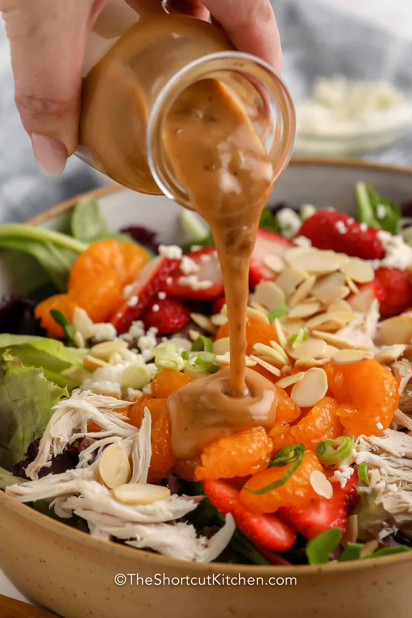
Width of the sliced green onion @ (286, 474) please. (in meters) About 0.007 meters
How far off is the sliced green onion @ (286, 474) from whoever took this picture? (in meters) About 0.322 meters
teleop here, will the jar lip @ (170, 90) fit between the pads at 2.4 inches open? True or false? True
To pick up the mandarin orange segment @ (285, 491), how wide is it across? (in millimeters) About 14 millimeters
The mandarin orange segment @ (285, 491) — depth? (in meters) About 0.322 meters
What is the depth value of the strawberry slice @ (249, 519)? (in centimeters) About 32.1 centimeters
